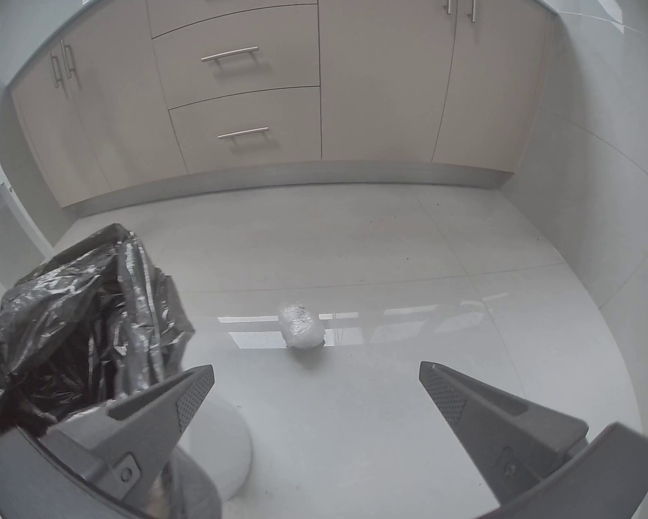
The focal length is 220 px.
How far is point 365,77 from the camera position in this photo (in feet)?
1.57

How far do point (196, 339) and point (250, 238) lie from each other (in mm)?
296

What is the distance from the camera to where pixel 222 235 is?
574 millimetres

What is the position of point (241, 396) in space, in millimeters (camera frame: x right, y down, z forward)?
(-131, 220, 296)

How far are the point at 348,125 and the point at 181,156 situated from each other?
542mm

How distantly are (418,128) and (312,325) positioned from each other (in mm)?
654

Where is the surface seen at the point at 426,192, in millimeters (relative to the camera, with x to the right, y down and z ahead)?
(383, -247, 750)

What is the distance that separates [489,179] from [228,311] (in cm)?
108.4

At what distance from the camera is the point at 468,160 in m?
0.66

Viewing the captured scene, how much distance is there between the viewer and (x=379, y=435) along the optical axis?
259mm

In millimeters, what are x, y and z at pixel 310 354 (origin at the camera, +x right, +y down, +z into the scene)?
(-22, 163, 352)

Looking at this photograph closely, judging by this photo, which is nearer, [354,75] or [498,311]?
[498,311]

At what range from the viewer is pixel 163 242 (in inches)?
22.08

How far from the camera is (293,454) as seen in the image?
0.787 feet

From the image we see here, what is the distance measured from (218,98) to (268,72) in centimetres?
15.9

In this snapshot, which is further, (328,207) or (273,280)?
(328,207)

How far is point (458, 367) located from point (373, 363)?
0.16 m

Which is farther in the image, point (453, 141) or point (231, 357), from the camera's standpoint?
point (453, 141)

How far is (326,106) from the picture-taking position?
0.53 m

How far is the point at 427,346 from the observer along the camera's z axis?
359 mm

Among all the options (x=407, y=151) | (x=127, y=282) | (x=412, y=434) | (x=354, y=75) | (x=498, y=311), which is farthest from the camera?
(x=407, y=151)

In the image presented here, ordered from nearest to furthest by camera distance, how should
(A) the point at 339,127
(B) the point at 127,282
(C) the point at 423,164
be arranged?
(B) the point at 127,282 < (A) the point at 339,127 < (C) the point at 423,164

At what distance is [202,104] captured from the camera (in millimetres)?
482
